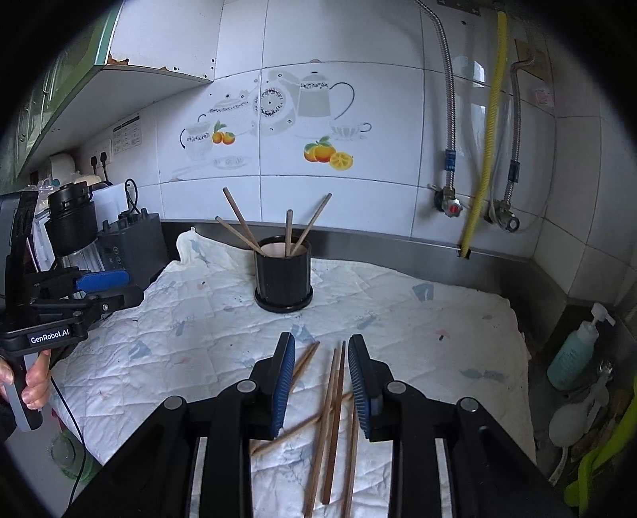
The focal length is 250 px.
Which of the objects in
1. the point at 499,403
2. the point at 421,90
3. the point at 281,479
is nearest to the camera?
the point at 281,479

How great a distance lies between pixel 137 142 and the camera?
44.5 cm

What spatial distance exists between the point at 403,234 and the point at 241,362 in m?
0.351

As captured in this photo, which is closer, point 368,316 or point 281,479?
point 281,479

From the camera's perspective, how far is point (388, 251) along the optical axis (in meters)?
0.436

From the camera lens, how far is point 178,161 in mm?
457

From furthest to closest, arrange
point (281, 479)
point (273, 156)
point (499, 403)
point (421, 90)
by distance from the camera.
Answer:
point (273, 156), point (421, 90), point (499, 403), point (281, 479)

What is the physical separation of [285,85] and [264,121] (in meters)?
0.081

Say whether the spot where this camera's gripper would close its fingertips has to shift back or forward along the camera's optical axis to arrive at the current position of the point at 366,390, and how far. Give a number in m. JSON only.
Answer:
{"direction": "back", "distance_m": 0.053}

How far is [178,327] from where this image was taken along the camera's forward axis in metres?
0.341

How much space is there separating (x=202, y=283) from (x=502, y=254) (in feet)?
1.998

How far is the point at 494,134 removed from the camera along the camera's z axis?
0.882 feet

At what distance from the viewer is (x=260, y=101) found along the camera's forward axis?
36.9cm

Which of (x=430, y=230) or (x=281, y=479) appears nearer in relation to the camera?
(x=281, y=479)

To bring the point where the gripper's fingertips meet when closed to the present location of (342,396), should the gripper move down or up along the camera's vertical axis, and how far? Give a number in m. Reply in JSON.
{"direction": "down", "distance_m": 0.102}

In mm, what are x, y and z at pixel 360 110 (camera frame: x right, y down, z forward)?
(70, -281, 349)

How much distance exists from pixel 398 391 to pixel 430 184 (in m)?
0.404

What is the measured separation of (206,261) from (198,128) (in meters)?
0.303

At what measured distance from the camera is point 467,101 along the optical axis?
0.290m

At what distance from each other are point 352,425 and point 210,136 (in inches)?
21.89

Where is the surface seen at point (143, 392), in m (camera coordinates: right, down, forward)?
(-0.225, 0.150, 0.225)

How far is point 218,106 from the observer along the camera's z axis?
1.253 ft

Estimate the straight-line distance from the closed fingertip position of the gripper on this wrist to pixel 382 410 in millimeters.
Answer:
62

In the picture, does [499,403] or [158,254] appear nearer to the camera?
[499,403]

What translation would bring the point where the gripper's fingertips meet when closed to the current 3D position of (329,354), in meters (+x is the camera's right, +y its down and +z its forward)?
(0.012, 0.071, 0.187)

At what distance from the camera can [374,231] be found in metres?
0.448

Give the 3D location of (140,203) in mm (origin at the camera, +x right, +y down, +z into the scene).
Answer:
(-506, -200, 534)
